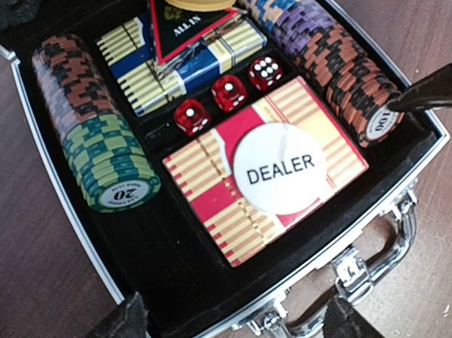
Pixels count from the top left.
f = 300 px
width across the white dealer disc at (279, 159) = 1.9 in.
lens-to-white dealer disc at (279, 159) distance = 5.9 in.
